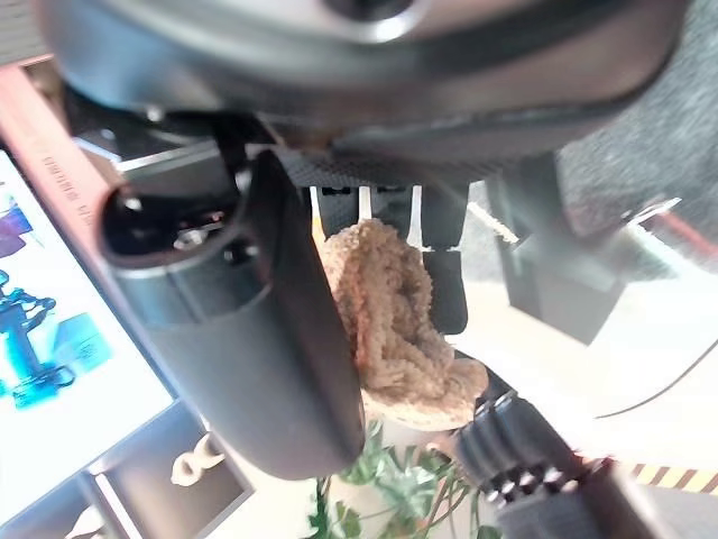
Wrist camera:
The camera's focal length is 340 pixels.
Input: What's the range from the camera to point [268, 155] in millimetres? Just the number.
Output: 63
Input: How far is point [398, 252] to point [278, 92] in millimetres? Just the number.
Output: 82
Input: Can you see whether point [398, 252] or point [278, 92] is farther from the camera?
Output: point [398, 252]
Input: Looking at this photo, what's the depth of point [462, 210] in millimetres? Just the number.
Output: 121
